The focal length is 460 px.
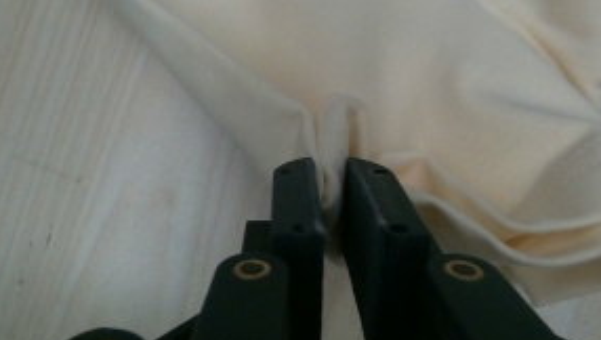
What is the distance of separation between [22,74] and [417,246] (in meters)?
0.173

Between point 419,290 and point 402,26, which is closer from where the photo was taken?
point 419,290

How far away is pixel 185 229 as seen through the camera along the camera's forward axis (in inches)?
6.30

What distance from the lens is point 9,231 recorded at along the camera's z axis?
174 millimetres

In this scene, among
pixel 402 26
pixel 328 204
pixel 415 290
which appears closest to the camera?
pixel 415 290

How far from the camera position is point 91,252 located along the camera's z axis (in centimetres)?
16.7

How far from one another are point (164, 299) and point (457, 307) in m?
0.121

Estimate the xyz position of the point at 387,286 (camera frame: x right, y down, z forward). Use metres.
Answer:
(0.015, 0.020, 0.078)

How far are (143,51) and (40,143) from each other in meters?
0.055

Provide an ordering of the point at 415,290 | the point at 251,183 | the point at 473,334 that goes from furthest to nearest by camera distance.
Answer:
the point at 251,183 → the point at 415,290 → the point at 473,334

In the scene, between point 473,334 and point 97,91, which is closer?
point 473,334

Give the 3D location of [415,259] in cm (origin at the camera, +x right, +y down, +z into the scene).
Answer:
(1.9, 1.5, 7.7)

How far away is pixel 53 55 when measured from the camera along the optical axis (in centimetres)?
17.5

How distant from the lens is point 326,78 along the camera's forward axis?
13.0 cm

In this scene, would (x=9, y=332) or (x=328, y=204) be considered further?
(x=9, y=332)

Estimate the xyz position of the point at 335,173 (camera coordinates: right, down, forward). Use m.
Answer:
(0.008, 0.001, 0.106)

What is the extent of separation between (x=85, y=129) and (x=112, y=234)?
0.041 m

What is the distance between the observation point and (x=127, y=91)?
6.61 inches

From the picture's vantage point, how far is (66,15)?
0.175m

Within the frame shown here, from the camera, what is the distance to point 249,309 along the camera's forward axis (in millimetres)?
63

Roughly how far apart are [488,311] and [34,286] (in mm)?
168

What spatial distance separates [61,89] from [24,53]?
0.024 m

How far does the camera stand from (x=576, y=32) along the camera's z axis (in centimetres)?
12.5
